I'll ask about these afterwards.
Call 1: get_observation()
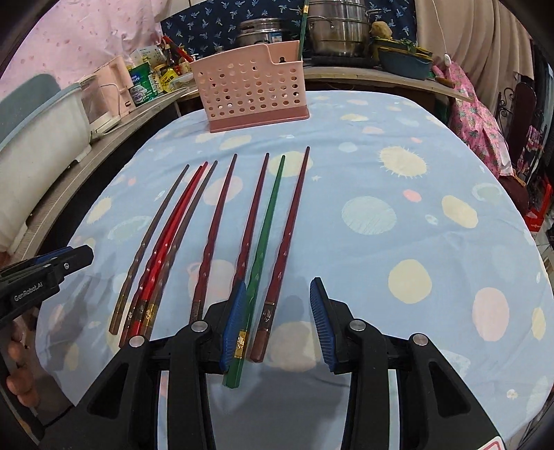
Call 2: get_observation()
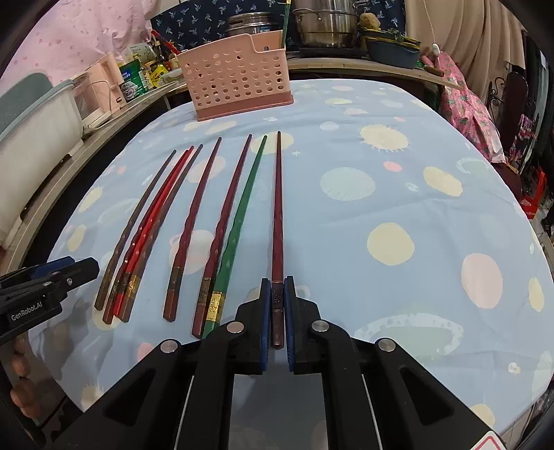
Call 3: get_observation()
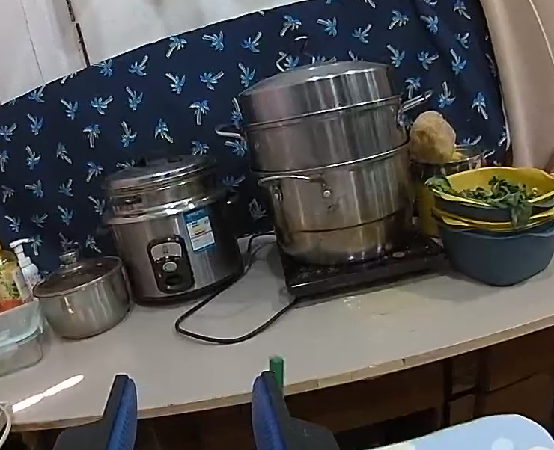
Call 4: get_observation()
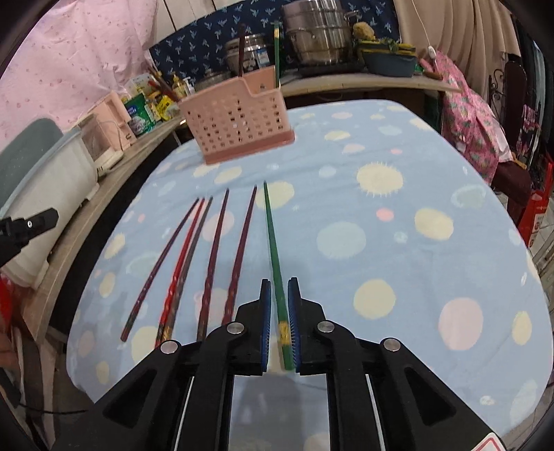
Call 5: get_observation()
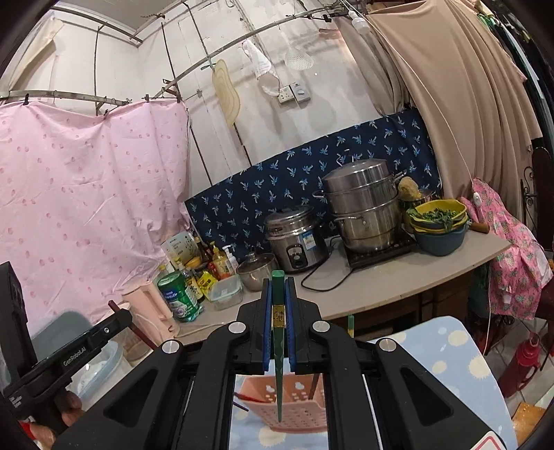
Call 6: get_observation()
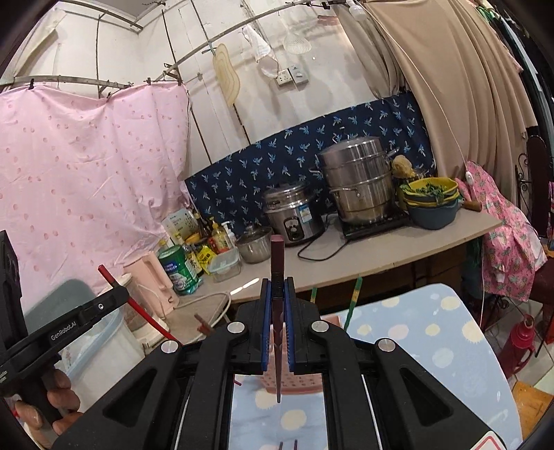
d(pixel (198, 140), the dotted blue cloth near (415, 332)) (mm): 1443
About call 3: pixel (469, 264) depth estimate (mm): 712
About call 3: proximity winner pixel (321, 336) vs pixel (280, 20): pixel (321, 336)
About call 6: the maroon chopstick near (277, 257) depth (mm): 113
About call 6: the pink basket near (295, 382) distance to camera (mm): 330
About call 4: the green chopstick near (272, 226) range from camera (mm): 241
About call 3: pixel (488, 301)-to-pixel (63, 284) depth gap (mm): 134
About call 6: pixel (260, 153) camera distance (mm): 1100
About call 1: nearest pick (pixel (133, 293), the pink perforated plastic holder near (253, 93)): pixel (133, 293)
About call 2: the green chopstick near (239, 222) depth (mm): 166
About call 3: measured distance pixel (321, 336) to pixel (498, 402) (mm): 392
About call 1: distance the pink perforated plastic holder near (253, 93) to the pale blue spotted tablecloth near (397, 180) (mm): 260
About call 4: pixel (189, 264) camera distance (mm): 237
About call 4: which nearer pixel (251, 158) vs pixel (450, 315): pixel (450, 315)
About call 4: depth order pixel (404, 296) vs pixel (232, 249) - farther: pixel (232, 249)
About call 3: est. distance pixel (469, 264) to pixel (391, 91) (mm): 307
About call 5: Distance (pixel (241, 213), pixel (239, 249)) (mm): 248
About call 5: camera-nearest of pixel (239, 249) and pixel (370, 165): pixel (370, 165)
